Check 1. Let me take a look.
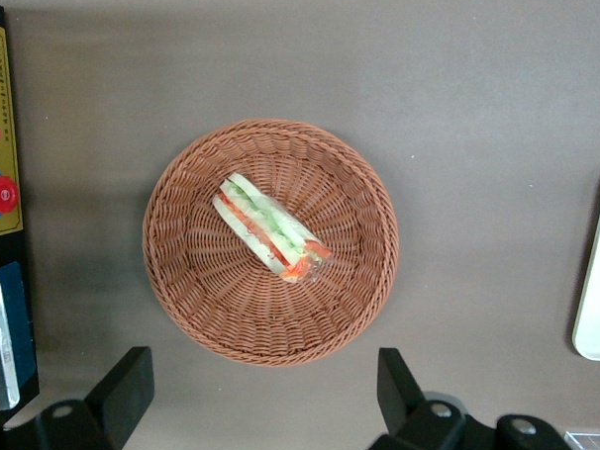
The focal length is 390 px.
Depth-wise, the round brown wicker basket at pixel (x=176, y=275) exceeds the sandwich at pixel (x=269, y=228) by 8.6 cm.
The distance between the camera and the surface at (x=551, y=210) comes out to 47.8 cm.
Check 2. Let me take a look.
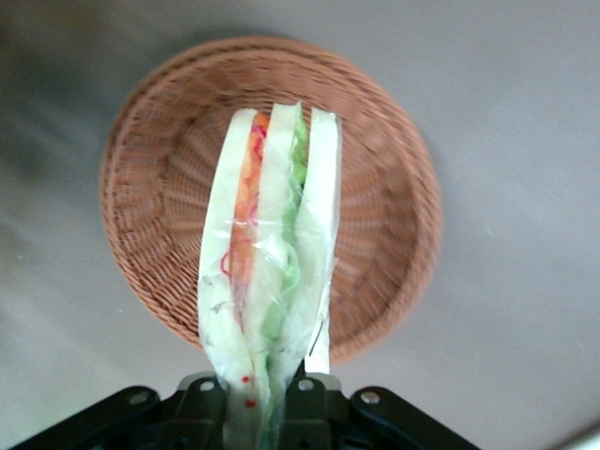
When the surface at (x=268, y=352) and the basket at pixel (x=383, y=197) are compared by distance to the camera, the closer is the surface at (x=268, y=352).
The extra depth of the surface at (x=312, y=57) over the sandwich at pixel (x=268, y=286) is 14.9 cm.
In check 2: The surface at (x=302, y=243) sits 13.1 cm from the camera.
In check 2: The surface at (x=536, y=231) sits 33.6 cm from the camera.
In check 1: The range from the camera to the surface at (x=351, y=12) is 43.3 cm.
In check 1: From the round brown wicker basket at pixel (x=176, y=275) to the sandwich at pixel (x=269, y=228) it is 16.0 cm.
